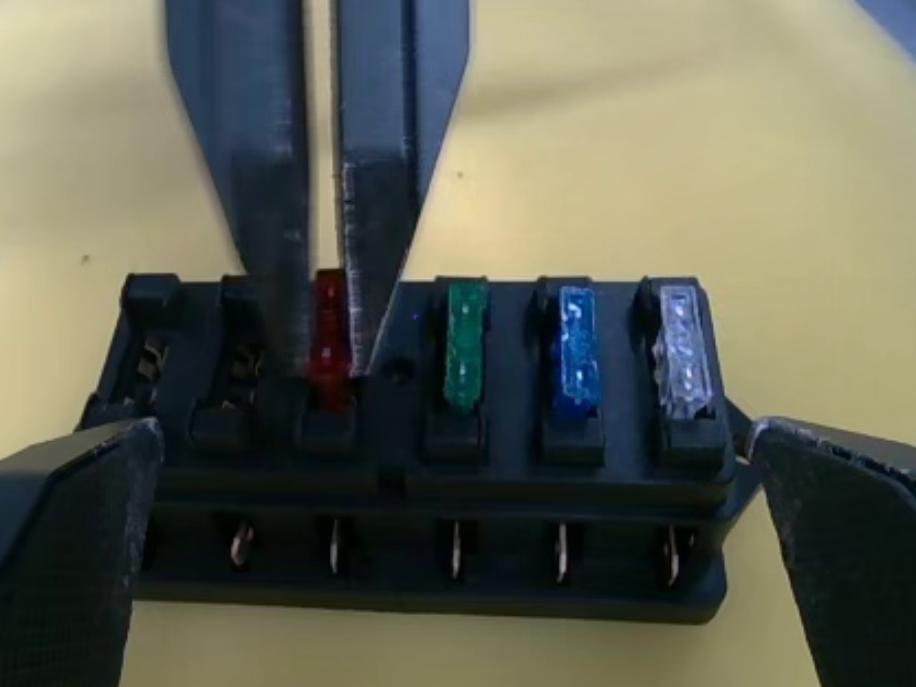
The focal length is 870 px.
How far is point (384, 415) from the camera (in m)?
0.119
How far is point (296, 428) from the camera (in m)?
0.117
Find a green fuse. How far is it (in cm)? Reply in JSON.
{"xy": [463, 388], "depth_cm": 11.5}
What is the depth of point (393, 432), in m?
0.117
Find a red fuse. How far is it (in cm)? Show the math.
Pixel: (331, 355)
Opposite edges: (330, 269), (330, 410)
Span in the image = 410 - 269 = 141 px
Real span: about 1.9 cm
Distance from the camera = focal length * real span / span in the image = 870 * 1.9 / 141 = 11.7 cm
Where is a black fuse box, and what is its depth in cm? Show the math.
Pixel: (399, 500)
Opposite edges: (416, 609), (422, 283)
Span in the image = sqrt((422 - 416)^2 + (609 - 283)^2) = 326 px
Real span: about 4.8 cm
Distance from the camera = focal length * real span / span in the image = 870 * 4.8 / 326 = 12.8 cm
